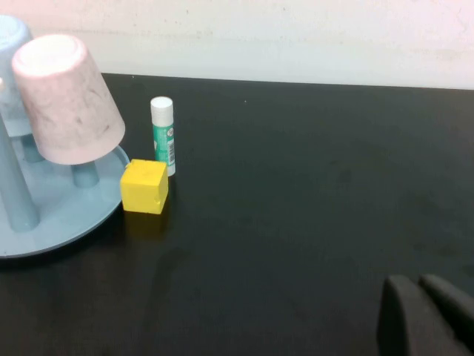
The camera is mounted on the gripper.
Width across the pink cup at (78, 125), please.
~5.8 centimeters
